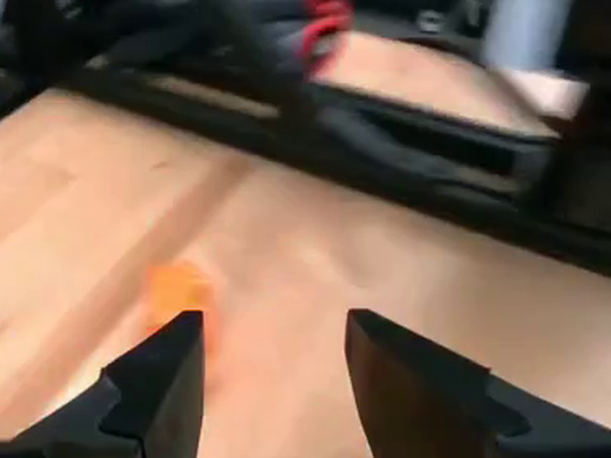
Q1. What depth does the camera see the blurred orange block at 180,294 at?
A1. approx. 230 millimetres

Q2. Please compare pixel 269,44 and pixel 458,424 and say which is nearer to the camera.
A2. pixel 458,424

Q3. What depth would a depth sensor at the camera report for pixel 455,450?
A3. approx. 68 millimetres

Q4. Is pixel 152,72 nearer than 600 millimetres to the camera or not? (yes/no)
A4. yes

Q5. Find the distance between pixel 269,44 and the blurred orange block at 180,294.
A5. approx. 158 millimetres

Q6. Distance of pixel 603,207 from the lens?
A6. approx. 282 millimetres

Q7. What's the 3D distance pixel 152,72 to pixel 279,276?
A7. approx. 214 millimetres

